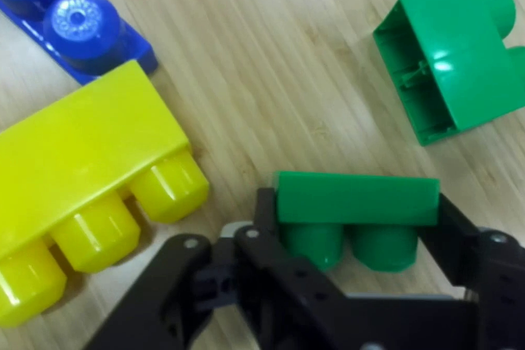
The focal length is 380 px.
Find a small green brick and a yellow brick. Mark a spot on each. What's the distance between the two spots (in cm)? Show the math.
Small green brick: at (357, 199), depth ≈ 14.6 cm
Yellow brick: at (71, 147), depth ≈ 13.5 cm
Offset across the image ≈ 10.5 cm
Depth offset = 14.6 - 13.5 = 1.1 cm
Distance = sqrt(offset across the image^2 + depth offset^2) = sqrt(10.5^2 + 1.1^2) = 10.6 cm
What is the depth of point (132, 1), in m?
0.177
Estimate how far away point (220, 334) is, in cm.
16.3
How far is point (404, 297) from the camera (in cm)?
9.7
